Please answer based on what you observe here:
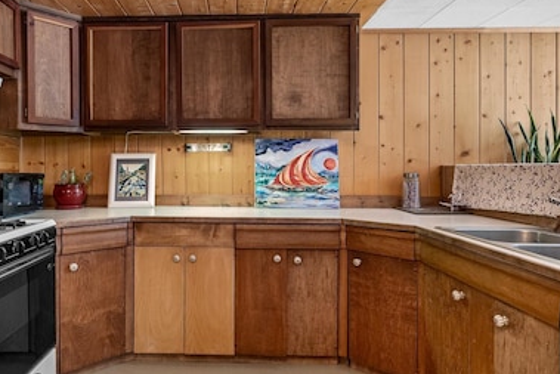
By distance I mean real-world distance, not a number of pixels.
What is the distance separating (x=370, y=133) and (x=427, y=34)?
807mm

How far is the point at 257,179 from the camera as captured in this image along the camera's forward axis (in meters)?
3.16

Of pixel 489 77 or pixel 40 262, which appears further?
pixel 489 77

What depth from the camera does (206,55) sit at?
2787mm

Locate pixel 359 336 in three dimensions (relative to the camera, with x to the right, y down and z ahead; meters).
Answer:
(0.43, 0.83, 2.60)

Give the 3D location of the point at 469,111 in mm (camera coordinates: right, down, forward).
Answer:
(1314, -539, 3362)

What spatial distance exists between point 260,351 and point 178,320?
1.68ft

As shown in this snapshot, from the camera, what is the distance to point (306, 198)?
3.19m

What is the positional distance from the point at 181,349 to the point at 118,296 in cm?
48

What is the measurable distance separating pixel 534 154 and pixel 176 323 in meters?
2.62

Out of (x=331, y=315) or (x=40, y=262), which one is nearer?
(x=40, y=262)

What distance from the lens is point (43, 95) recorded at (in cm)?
250

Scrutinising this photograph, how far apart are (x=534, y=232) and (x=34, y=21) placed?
2.86 metres

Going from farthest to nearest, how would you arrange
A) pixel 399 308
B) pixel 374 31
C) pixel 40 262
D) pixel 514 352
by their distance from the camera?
pixel 374 31, pixel 399 308, pixel 40 262, pixel 514 352

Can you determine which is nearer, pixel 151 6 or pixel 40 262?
pixel 40 262

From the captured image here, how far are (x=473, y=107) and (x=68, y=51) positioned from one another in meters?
2.79

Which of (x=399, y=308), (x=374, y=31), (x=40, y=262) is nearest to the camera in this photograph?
(x=40, y=262)

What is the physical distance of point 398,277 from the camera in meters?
2.43

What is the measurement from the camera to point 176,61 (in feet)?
9.10

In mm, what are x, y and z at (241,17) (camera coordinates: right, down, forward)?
(-252, -1074, 2778)

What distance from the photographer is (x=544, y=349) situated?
1462mm

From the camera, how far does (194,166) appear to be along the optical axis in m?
3.14

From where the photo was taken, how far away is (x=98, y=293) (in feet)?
7.86
